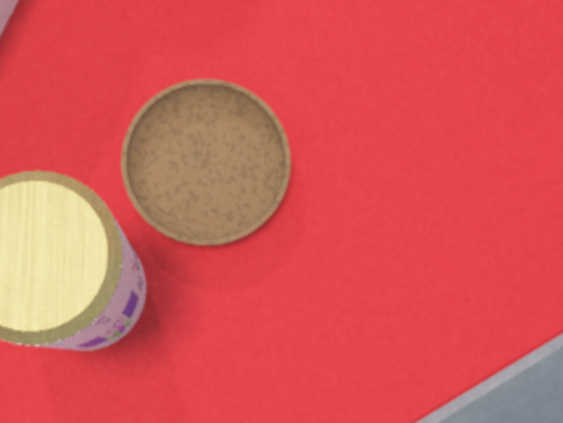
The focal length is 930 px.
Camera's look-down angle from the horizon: 80 deg
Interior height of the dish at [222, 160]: 1.1 cm
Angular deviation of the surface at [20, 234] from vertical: 90 deg
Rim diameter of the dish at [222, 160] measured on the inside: 7.0 cm
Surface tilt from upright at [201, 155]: 90 deg
